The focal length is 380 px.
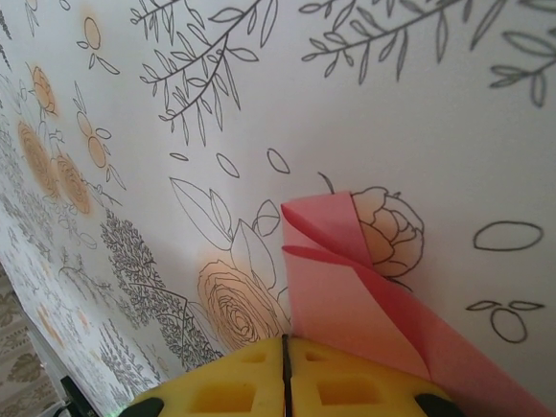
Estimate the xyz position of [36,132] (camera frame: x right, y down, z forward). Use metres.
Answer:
(-0.110, -0.034, 0.170)

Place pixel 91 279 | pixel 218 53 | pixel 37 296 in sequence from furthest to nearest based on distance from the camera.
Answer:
pixel 37 296 → pixel 91 279 → pixel 218 53

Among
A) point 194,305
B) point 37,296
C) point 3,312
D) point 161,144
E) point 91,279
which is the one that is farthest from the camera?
point 3,312

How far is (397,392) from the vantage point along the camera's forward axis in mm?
63

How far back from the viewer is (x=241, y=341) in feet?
0.36

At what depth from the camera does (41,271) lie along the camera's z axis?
31.0 centimetres

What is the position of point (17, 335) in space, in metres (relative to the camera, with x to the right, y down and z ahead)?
(-0.457, 0.224, 0.655)

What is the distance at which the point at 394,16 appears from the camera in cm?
4.7

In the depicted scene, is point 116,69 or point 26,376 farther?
point 26,376

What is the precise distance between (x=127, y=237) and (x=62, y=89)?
56 millimetres

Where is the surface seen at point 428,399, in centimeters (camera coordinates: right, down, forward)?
(2.5, 3.1, 6.0)

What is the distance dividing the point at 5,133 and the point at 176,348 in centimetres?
16.2

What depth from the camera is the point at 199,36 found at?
73 mm

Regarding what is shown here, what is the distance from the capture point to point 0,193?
300mm

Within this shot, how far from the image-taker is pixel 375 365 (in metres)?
0.07

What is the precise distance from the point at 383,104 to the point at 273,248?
41mm

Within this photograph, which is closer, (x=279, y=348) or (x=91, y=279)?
(x=279, y=348)

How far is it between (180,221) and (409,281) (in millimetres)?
69

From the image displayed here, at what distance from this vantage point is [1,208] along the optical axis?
0.33 meters

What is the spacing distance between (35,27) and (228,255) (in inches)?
4.08

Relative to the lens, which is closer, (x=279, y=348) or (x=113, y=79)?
(x=279, y=348)

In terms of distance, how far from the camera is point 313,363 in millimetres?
73
